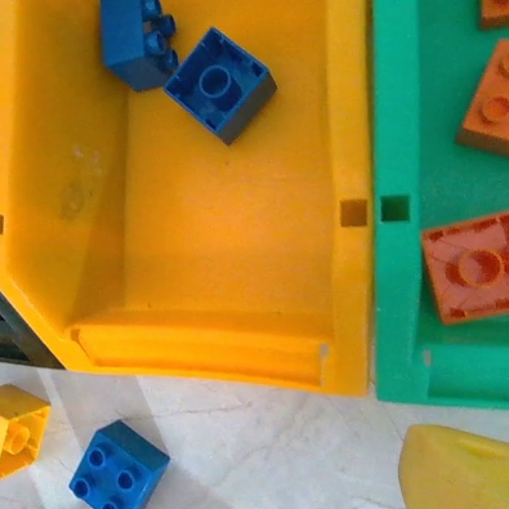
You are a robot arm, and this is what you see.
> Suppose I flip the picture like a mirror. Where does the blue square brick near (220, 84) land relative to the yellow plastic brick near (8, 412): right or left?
left
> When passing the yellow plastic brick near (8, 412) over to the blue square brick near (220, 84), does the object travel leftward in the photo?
no
